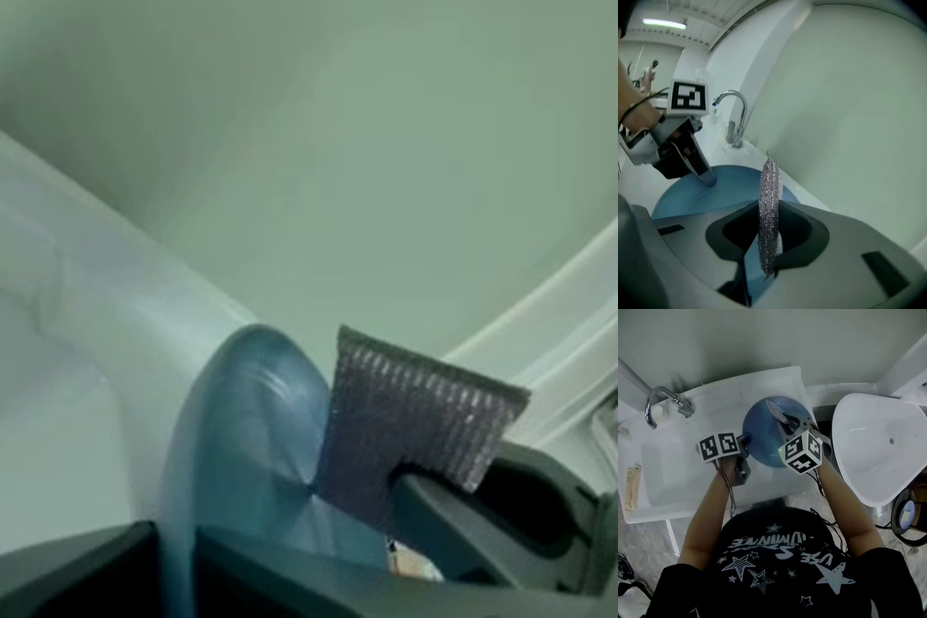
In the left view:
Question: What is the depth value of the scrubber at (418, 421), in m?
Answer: 0.158 m

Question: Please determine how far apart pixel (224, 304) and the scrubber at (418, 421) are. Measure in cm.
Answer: 27.4 cm

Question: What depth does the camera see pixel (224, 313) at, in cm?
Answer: 39.0 cm

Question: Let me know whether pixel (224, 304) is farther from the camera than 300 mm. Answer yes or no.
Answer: yes

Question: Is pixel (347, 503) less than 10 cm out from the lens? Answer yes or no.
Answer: no

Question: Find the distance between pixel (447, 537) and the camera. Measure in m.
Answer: 0.132 m

